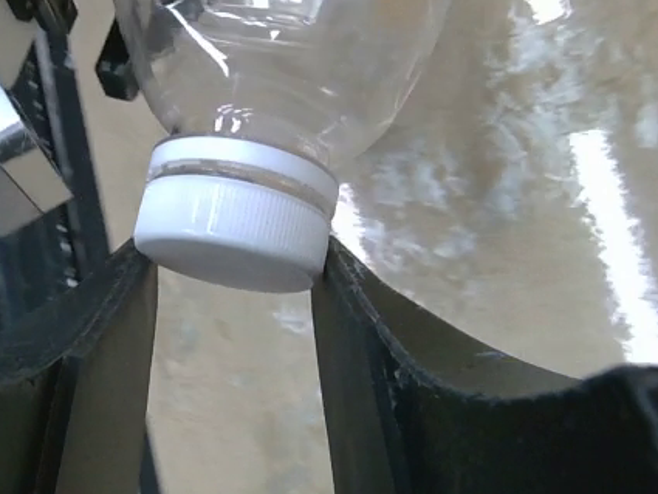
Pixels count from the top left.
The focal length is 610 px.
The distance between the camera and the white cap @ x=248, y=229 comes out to 11.5 cm.
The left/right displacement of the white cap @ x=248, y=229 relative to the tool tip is 0.3 cm to the right.
